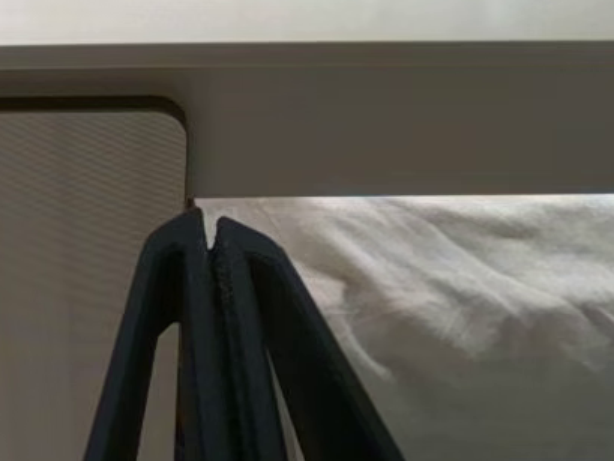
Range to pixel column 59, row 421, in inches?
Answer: Approximately 26.2in.
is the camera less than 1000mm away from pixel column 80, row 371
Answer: Yes.
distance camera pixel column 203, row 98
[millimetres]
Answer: That's 528mm.
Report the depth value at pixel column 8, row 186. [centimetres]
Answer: Approximately 53.2cm.
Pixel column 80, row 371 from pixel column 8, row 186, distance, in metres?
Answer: 0.158m
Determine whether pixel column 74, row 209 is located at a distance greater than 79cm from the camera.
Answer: No.
